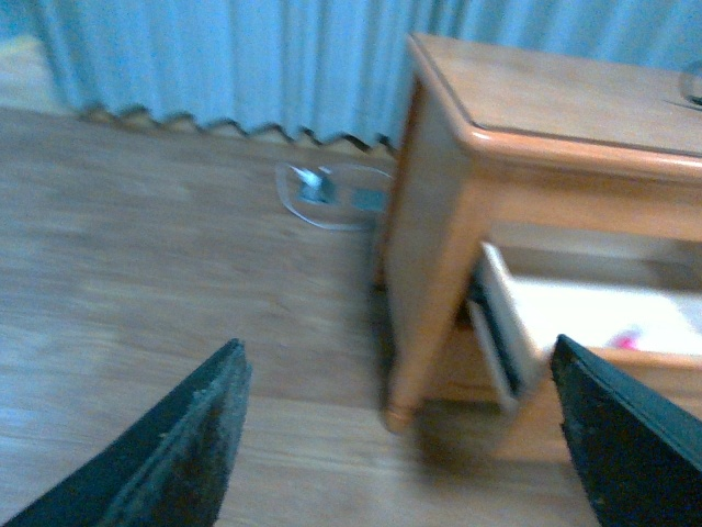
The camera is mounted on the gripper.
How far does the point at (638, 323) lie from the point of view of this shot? I'd estimate 518 mm.
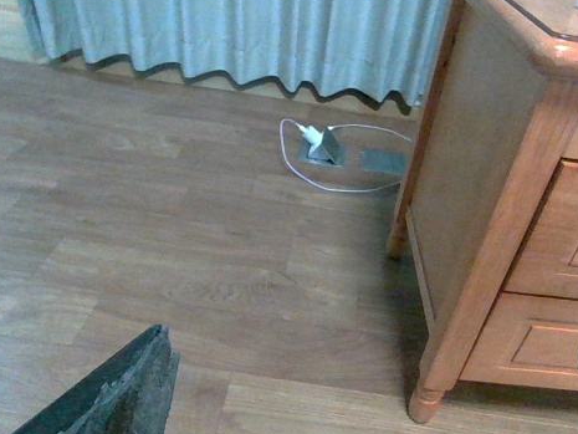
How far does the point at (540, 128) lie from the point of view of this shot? I'd estimate 383 mm.
